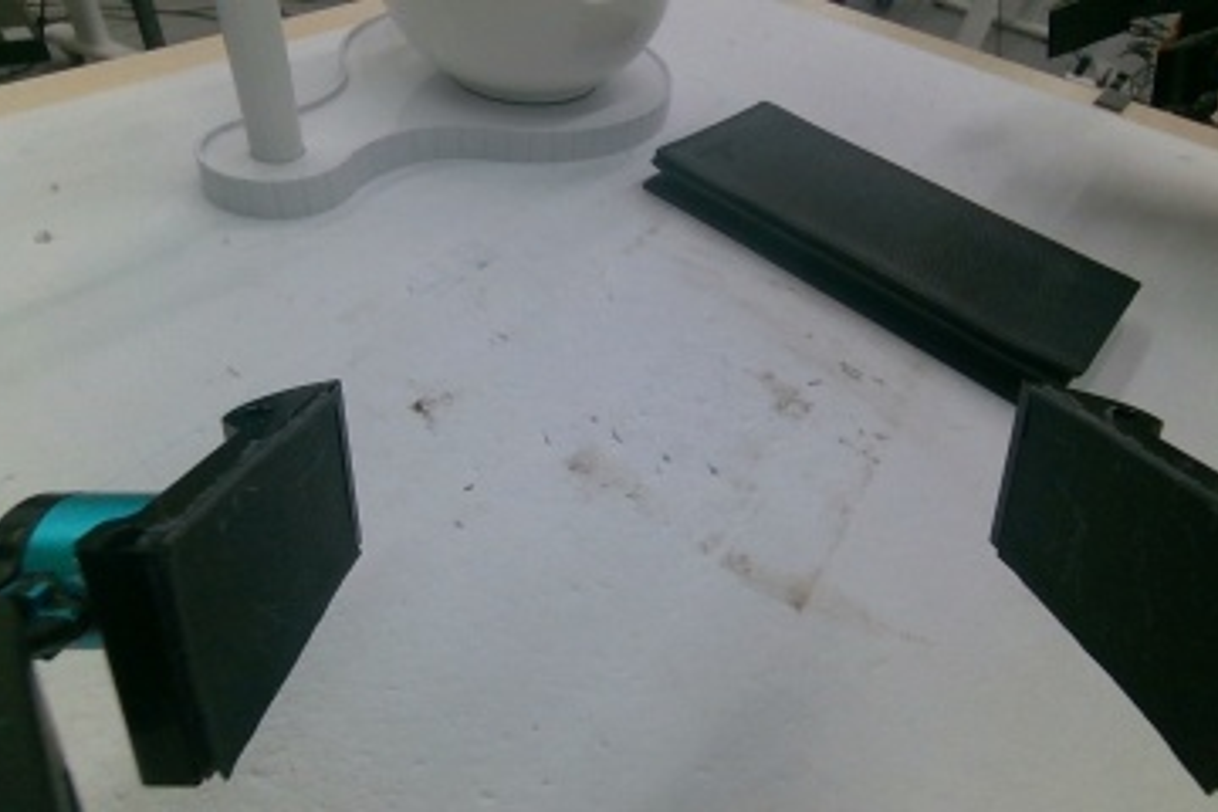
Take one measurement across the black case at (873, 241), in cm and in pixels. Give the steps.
True size ≈ 18.3 cm
Edges: (676, 143), (1094, 351)
Apparent size = √((1094 - 676)² + (351 - 143)²) = 467 px
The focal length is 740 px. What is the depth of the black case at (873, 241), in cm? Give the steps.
Distance from the camera = focal length · true size / apparent size = 740 · 18.3 / 467 = 29.0 cm
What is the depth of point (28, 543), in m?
0.07
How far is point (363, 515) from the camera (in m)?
0.19
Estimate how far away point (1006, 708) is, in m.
0.18
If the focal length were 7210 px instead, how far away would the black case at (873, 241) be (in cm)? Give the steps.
Distance from the camera = focal length · true size / apparent size = 7210 · 18.3 / 467 = 282.5 cm
